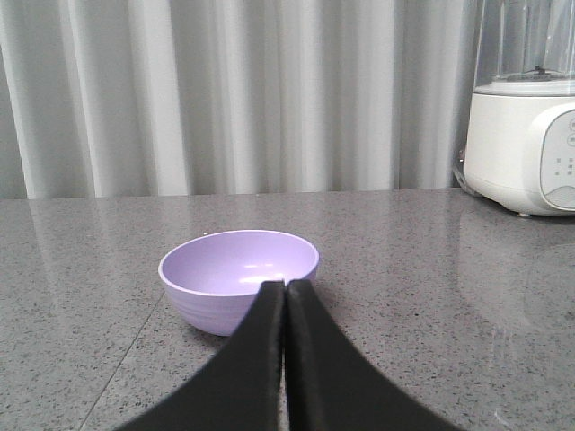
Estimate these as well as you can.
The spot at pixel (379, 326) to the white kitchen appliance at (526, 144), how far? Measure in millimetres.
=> 346 millimetres
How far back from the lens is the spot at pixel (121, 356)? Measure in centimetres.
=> 34.5 centimetres
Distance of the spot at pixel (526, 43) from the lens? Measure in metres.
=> 0.641 metres
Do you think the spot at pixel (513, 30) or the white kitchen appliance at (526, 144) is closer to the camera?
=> the white kitchen appliance at (526, 144)
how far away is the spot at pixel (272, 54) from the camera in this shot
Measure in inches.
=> 29.5 inches
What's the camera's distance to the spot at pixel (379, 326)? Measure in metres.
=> 0.370 metres
